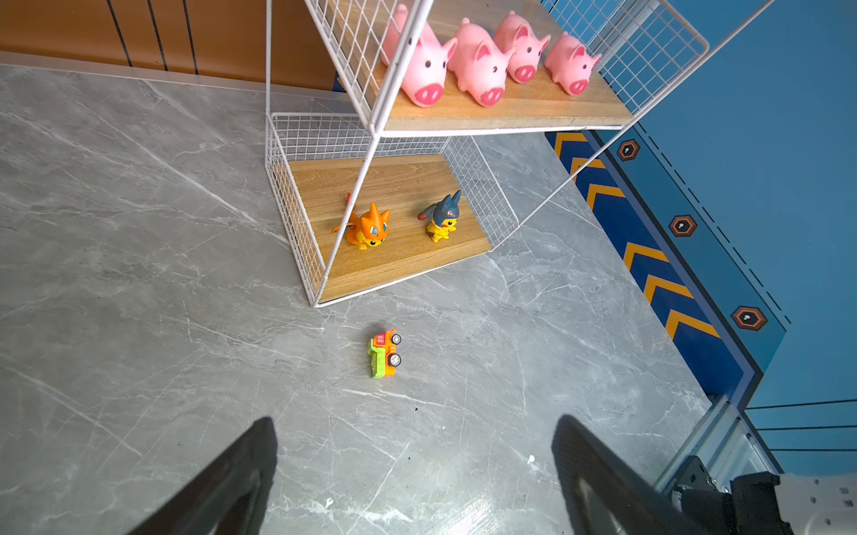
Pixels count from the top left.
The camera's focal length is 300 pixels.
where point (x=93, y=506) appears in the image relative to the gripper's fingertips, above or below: below
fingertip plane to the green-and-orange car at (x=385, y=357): 191 mm
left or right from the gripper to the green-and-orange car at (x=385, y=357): left
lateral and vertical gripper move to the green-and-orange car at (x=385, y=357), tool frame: left by 33 mm, down by 148 mm
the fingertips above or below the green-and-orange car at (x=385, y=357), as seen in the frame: below
